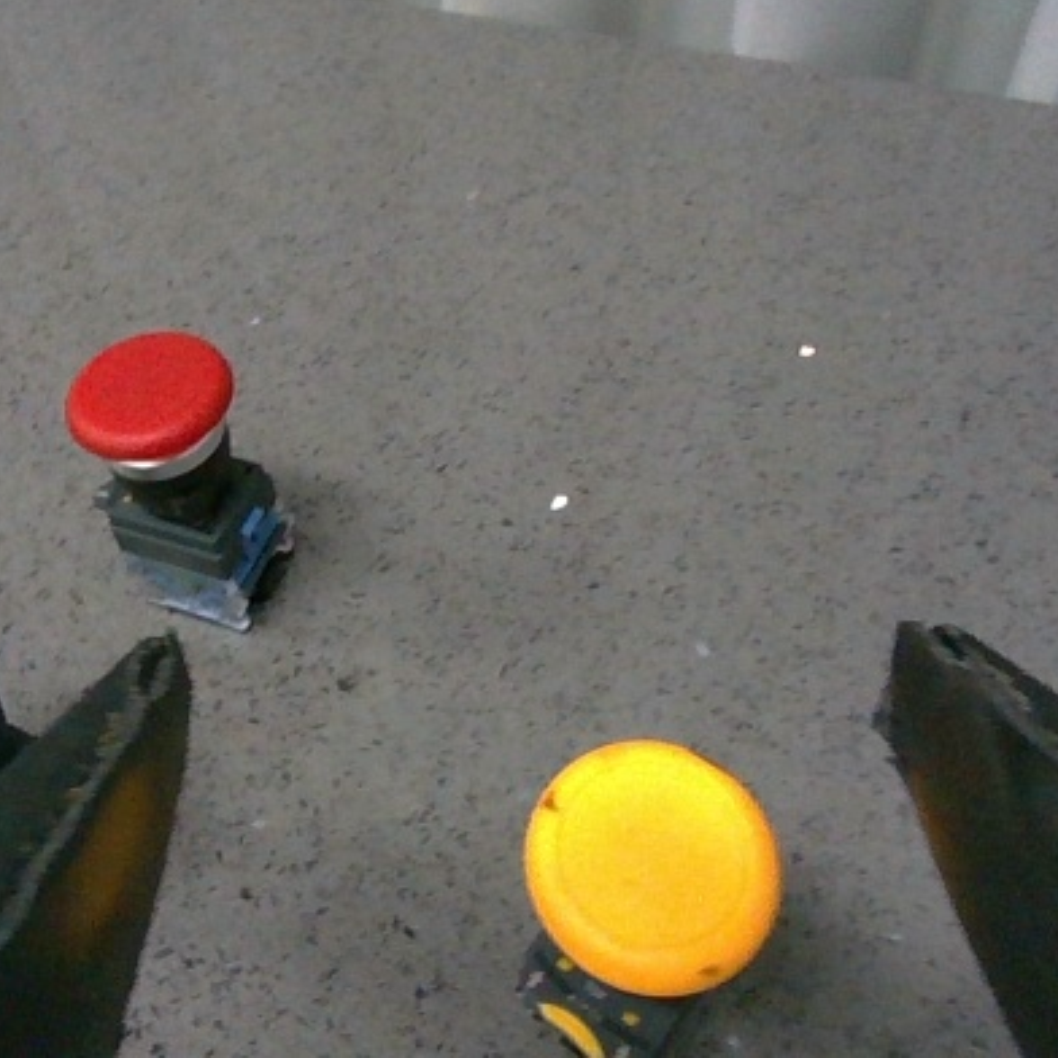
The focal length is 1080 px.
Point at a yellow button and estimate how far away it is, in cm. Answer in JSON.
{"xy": [649, 865], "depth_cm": 16.3}
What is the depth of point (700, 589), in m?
0.287
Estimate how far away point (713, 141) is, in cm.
43.1
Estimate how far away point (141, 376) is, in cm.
24.3
